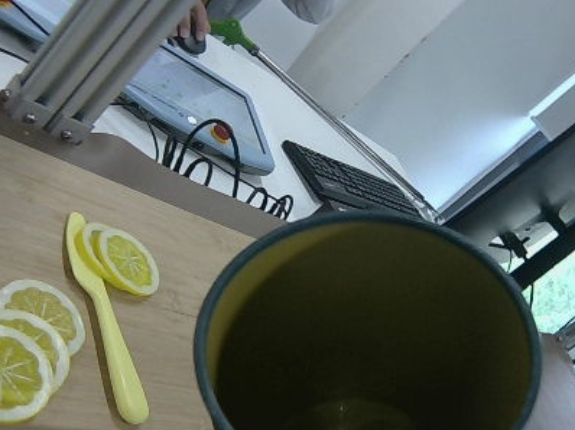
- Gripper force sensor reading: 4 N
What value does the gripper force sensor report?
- The gripper force sensor reports 4 N.
- What's the range from the camera to point (x=279, y=186), in cm? Round it.
- About 113 centimetres.
- ok so point (x=376, y=195) and the cup at (x=370, y=377), which one is further away from the camera in this shot
- Point (x=376, y=195).
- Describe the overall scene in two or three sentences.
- A wooden surface holds lemon slices and a yellow knife-like utensil, with a large dark-rimmed cup in the foreground. Behind it is a white table with a tablet-like control device that has a red button, some black cables and a black keyboard. A person's hand is partly visible at the top.
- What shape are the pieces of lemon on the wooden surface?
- Thin round slices
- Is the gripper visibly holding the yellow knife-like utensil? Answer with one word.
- No
- For point (x=367, y=29) and point (x=18, y=78), whose distance to the camera is larger?
- Point (x=367, y=29).
